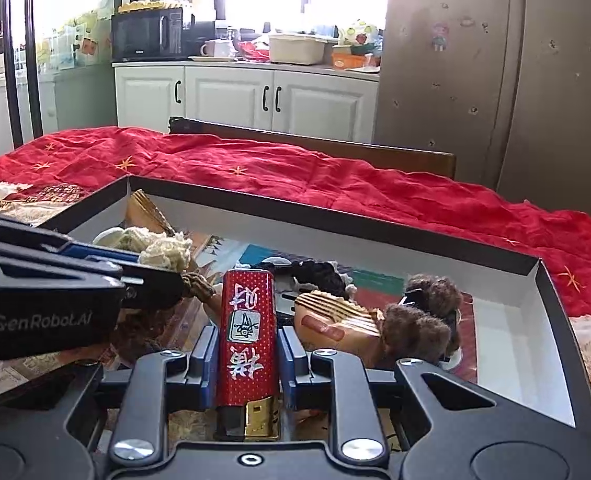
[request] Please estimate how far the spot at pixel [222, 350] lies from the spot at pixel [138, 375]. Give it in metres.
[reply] 0.052 m
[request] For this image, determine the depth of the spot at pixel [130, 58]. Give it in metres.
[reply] 1.736 m
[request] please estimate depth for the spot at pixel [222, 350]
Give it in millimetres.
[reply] 129 mm
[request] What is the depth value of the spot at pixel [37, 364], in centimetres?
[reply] 15.4 cm
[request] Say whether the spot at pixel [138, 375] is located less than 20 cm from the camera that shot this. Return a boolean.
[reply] true
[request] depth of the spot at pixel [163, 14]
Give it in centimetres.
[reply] 155.8 cm
